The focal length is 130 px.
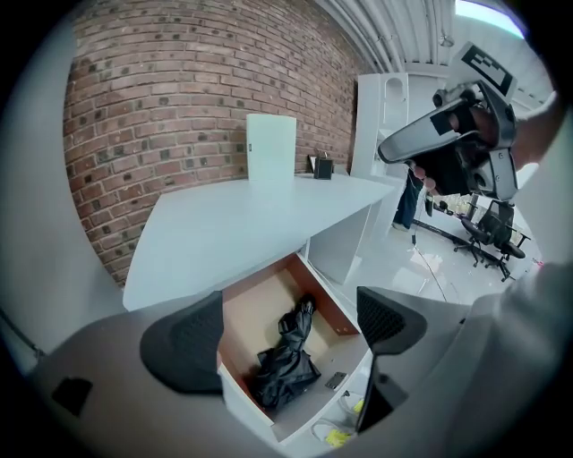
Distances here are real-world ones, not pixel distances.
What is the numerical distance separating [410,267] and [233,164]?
1.87 metres

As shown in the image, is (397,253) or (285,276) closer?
(285,276)

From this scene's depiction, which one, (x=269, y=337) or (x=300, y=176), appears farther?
(x=300, y=176)

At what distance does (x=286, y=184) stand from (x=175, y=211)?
0.44 metres

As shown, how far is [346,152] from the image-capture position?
4.450 feet

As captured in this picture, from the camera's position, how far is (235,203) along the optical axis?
35.4 centimetres

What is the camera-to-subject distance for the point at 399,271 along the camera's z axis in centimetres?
110.2

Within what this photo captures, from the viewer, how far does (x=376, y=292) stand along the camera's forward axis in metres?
0.07

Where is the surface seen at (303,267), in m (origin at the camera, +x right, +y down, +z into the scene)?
(0.039, 0.109, 0.374)

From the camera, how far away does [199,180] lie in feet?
1.83

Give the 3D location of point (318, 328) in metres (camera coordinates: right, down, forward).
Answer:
(0.086, 0.297, 0.347)

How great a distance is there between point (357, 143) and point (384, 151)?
5.349 feet

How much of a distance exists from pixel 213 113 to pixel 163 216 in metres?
0.54

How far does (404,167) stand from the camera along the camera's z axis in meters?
1.52

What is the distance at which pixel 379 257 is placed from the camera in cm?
127.5

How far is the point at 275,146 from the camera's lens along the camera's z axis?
1.994 ft

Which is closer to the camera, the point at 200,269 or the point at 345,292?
the point at 200,269

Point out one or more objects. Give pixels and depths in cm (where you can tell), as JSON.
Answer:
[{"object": "crumpled black fabric folding umbrella", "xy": [287, 358]}, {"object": "white table", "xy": [234, 233], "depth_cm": 21.8}, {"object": "pale green upright panel", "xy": [271, 148], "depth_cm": 60.7}, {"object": "small dark pen holder", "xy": [321, 166], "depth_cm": 70.5}, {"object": "red brick wall", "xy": [178, 90]}]
